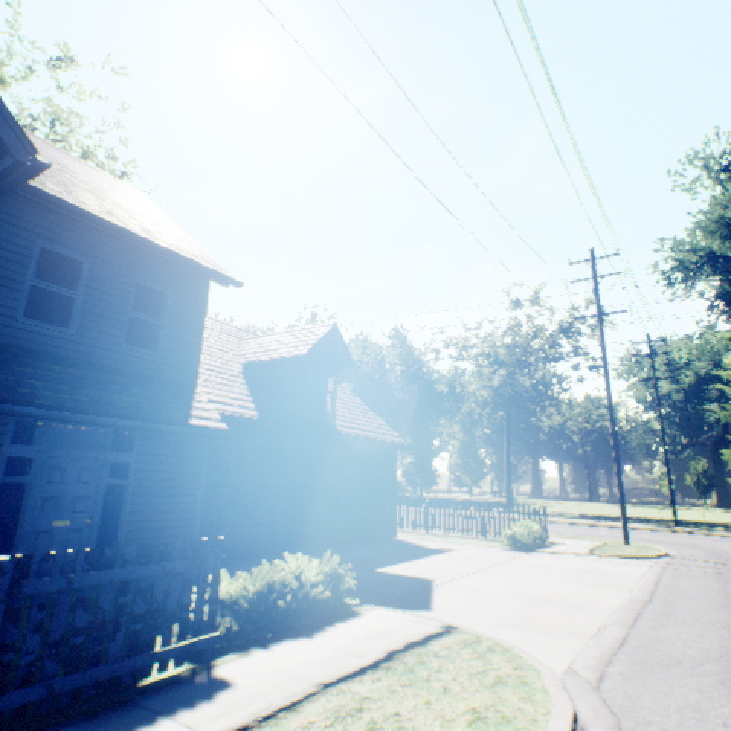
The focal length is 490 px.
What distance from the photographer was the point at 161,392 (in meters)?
10.3

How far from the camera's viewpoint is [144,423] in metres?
8.82

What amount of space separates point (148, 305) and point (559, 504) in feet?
213

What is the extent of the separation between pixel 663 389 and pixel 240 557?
8327 centimetres

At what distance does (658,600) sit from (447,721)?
752 centimetres

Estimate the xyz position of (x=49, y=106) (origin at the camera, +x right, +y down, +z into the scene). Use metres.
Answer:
(-18.08, -14.83, 26.09)

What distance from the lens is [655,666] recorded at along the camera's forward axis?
6.21m

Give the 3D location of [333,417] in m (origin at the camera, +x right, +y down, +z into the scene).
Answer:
(-1.13, 1.70, 16.65)

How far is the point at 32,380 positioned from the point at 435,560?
416 inches

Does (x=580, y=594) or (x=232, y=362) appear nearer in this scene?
(x=580, y=594)

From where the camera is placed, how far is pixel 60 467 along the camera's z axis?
29.2 feet

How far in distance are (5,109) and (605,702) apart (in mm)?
10653

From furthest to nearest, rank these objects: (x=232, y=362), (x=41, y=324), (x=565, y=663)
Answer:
(x=232, y=362) → (x=41, y=324) → (x=565, y=663)

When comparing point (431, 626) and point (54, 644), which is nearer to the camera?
point (54, 644)

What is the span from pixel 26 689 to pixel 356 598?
16.7ft

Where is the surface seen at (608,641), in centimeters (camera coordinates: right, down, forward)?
(327, 372, 708)

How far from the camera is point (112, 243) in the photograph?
32.9ft

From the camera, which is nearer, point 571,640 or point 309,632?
point 309,632

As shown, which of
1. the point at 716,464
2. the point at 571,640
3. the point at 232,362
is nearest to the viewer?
the point at 571,640

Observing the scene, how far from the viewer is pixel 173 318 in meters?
11.2

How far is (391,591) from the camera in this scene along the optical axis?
9.63 metres

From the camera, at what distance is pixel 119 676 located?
509 centimetres

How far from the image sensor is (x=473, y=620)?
7.66 m
